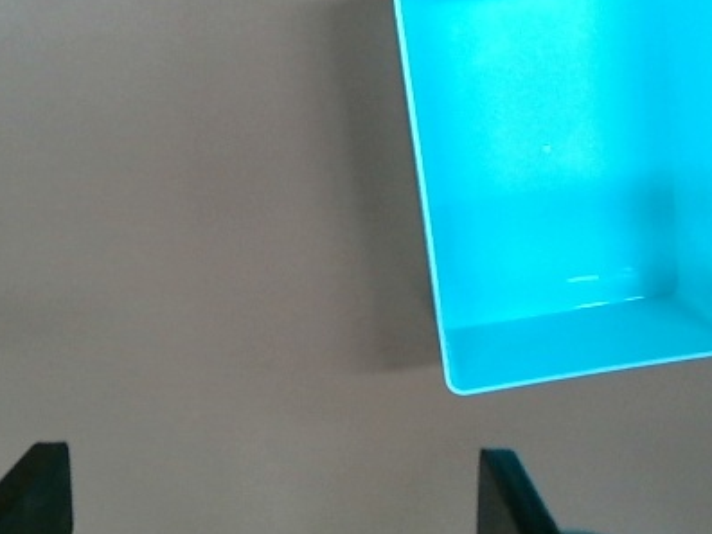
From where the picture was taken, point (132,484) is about 67.9 cm away.
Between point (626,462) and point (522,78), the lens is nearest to point (522,78).
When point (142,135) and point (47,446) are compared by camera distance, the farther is point (142,135).
